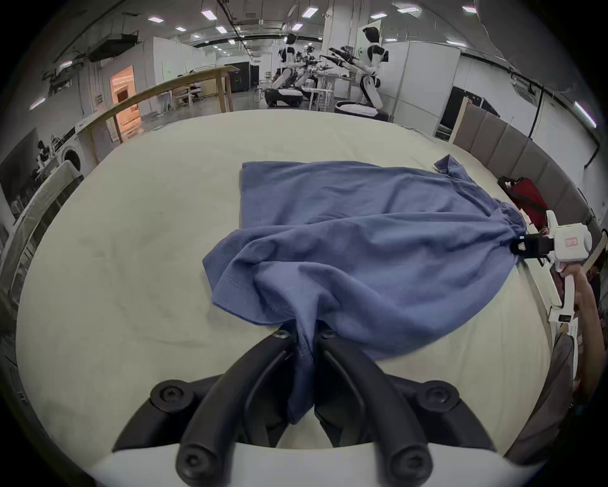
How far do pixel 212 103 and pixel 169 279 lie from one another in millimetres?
6156

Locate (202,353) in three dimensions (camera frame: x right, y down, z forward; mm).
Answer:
(-75, 80, 103)

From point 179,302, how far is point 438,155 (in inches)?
31.80

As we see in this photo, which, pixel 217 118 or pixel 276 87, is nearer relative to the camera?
pixel 217 118

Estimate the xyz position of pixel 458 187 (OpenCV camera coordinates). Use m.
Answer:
(0.360, -0.132, 0.304)

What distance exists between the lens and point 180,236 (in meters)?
0.17

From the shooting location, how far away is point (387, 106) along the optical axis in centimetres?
246.2

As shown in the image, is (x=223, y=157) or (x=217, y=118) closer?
(x=223, y=157)

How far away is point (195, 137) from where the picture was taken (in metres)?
0.40

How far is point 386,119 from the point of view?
6.097ft

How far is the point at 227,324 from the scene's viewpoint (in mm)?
121

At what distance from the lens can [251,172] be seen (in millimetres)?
248

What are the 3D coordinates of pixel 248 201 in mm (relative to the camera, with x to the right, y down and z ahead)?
(-72, -55, 220)

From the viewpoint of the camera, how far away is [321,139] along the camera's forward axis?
1.261 feet

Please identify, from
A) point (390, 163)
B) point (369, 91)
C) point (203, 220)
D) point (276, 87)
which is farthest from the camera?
point (276, 87)

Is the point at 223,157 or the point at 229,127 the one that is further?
the point at 229,127

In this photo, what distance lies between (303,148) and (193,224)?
26.3cm

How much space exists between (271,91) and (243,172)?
3483mm

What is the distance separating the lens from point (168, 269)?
14.3 cm

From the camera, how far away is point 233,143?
34.5 cm

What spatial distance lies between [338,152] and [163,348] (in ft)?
1.35

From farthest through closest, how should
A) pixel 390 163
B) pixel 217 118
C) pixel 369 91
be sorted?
1. pixel 369 91
2. pixel 217 118
3. pixel 390 163

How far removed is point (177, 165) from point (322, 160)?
289mm
